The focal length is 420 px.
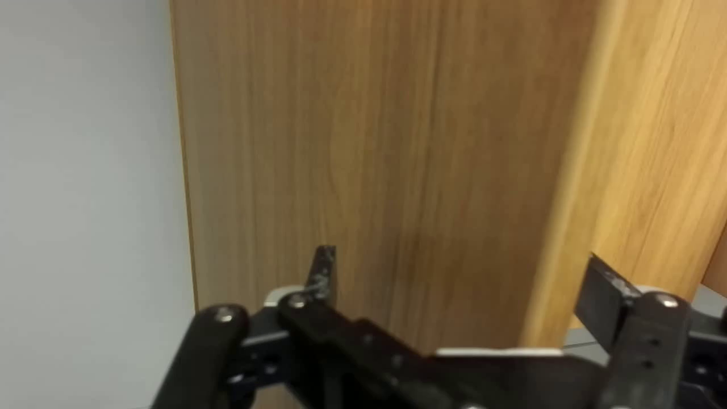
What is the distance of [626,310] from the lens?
11.7cm

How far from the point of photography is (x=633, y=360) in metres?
0.084

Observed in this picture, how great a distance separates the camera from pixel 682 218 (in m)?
0.730

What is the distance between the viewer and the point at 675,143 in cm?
65.8

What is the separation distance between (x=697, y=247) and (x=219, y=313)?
0.930 meters

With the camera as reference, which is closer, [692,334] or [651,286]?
[692,334]

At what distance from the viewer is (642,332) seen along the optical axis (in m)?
0.093

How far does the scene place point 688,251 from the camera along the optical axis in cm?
76.7

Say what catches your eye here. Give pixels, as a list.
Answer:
- brown wood panel [364, 159]

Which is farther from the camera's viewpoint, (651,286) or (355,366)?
(651,286)

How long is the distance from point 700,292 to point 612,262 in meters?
0.263

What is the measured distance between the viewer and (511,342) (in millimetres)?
123

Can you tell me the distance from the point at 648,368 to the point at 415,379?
4.6cm

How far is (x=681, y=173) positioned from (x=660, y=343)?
29.83 inches

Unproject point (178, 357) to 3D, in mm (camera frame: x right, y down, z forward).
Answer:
(-42, 34, 93)

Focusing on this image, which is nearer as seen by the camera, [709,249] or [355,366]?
[355,366]

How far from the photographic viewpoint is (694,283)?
807 mm

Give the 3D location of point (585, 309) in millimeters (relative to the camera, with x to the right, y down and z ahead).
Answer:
(74, 35, 141)
